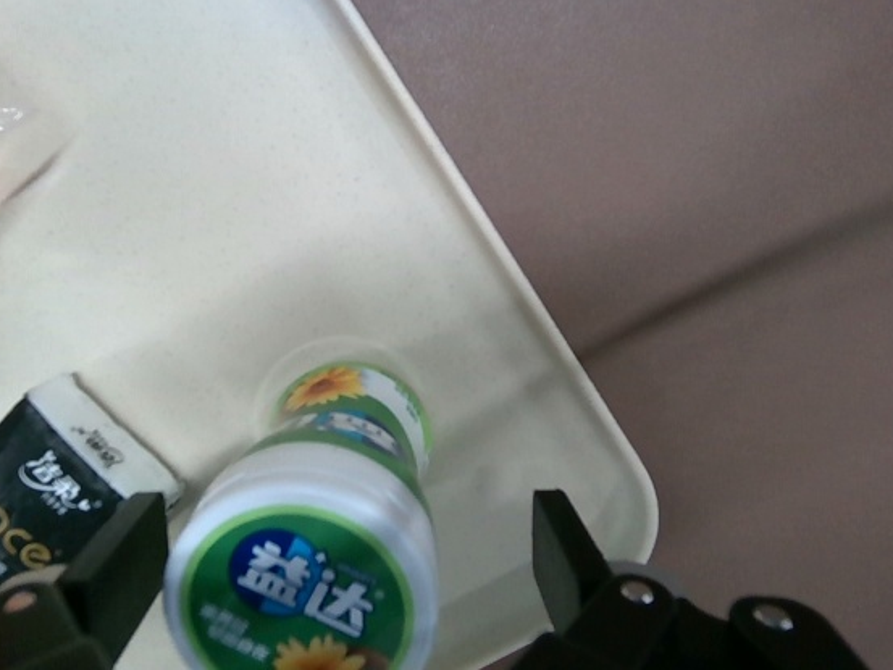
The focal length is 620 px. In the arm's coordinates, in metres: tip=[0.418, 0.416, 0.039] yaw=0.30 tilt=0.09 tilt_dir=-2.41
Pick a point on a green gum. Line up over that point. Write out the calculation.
Green gum: at (307, 573)
Spot straight below the gripper: (355, 497)
Gap right in the picture ≈ -0.002 m
Gap up in the picture ≈ 0.007 m (as if seen from straight overhead; perspective puts the point's pixel below the landing spot)
Picture right, in the arm's axes = (cos(yaw), sin(yaw)) = (cos(0.30), sin(0.30)) = (0.955, 0.296)
Picture up, in the arm's axes = (-sin(yaw), cos(yaw)) = (-0.296, 0.955)
Move = gap right · picture right + gap up · picture up = -0.002 · (0.955, 0.296) + 0.007 · (-0.296, 0.955) = (-0.004, 0.006) m
Goal = tip + move = (0.418, 0.416) + (-0.004, 0.006) = (0.414, 0.422) m
Length of the move = √((-0.004)² + 0.006²) = 0.007 m
Lined up before moving (within 0.02 m)? 0.007 < 0.02, so yes
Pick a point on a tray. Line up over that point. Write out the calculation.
Tray: at (196, 217)
Spot straight below the gripper: (355, 497)
Gap right in the picture ≈ -0.052 m
Gap up in the picture ≈ 0.067 m
Picture right, in the arm's axes = (cos(yaw), sin(yaw)) = (cos(0.30), sin(0.30)) = (0.955, 0.296)
Picture up, in the arm's axes = (-sin(yaw), cos(yaw)) = (-0.296, 0.955)
Move = gap right · picture right + gap up · picture up = -0.052 · (0.955, 0.296) + 0.067 · (-0.296, 0.955) = (-0.069, 0.049) m
Goal = tip + move = (0.418, 0.416) + (-0.069, 0.049) = (0.349, 0.465) m
Length of the move = √((-0.069)² + 0.049²) = 0.085 m
Lined up before moving (within 0.02 m)? 0.085 ≥ 0.02, so no
